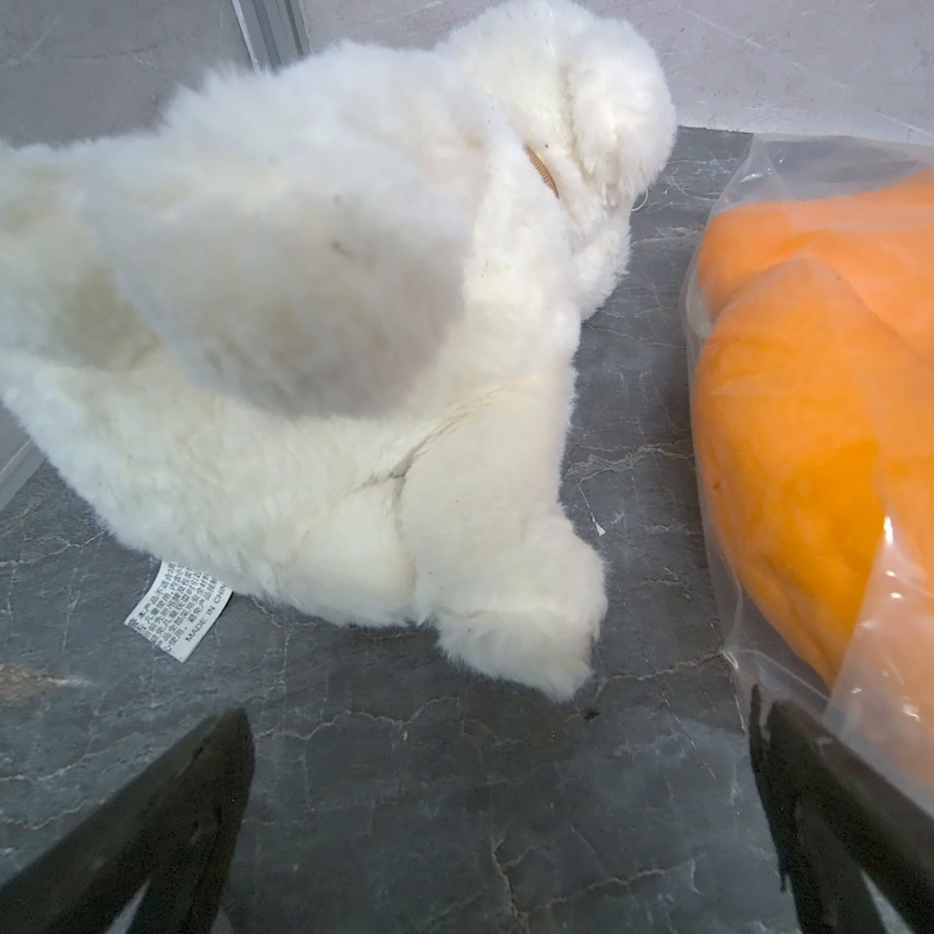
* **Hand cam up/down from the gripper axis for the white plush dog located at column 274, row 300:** Up
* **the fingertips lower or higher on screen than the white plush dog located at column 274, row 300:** Lower
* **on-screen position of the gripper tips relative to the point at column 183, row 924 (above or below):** Above
